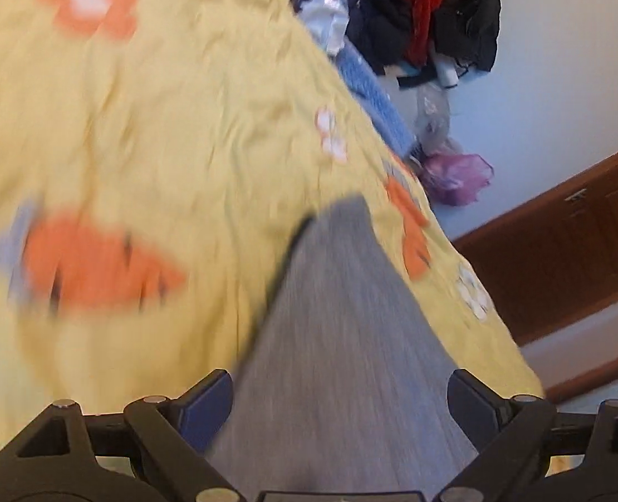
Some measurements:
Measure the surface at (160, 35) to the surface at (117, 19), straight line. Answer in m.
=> 0.038 meters
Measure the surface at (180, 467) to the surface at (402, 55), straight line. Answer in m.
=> 1.686 meters
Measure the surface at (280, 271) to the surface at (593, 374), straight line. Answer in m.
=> 1.472 meters
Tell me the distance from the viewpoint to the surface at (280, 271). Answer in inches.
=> 10.3 inches
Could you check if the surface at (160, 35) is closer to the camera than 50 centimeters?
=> yes
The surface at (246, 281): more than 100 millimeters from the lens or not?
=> yes
